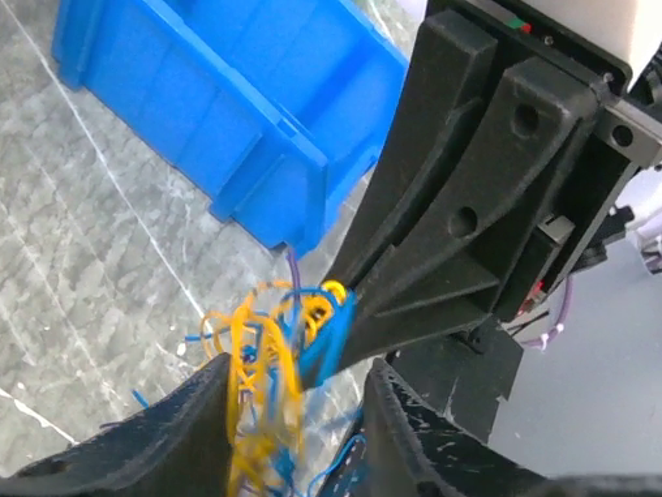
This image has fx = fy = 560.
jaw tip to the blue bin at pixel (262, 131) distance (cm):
22.5
